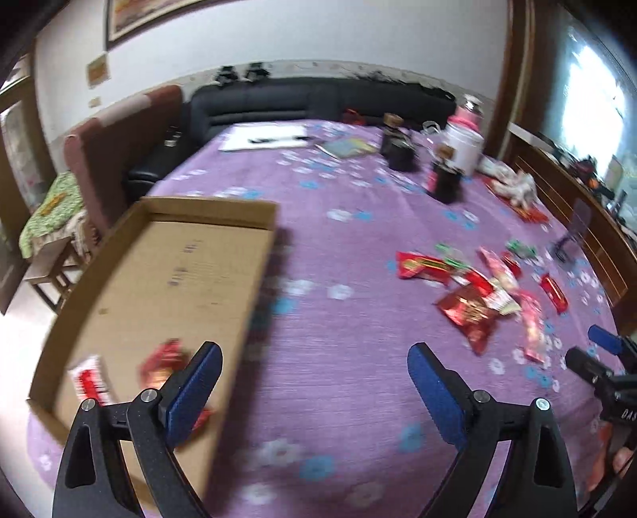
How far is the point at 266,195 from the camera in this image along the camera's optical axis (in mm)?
333

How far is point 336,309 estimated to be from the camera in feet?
0.707

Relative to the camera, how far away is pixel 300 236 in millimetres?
279

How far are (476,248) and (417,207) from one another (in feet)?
0.347

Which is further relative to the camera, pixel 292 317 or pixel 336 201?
pixel 336 201

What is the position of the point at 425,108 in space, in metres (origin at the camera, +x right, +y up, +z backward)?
(0.689, 1.030, -1.143)

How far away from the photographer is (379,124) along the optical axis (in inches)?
47.90

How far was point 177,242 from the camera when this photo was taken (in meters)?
0.259

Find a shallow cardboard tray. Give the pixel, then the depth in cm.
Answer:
(167,275), 22.5 cm

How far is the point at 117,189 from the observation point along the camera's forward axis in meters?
0.917

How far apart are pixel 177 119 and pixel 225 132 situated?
1189 millimetres

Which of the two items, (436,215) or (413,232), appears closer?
(413,232)

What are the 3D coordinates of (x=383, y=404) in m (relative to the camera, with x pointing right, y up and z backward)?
(0.051, -0.097, -0.159)

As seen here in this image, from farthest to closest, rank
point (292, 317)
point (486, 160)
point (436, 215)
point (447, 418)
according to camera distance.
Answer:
point (486, 160), point (436, 215), point (292, 317), point (447, 418)

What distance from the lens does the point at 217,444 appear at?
13.2 cm

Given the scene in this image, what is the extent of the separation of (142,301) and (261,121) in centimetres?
138.3

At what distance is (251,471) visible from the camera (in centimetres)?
12.2

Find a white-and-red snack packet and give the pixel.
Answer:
[90,383]

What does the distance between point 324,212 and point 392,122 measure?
299 mm
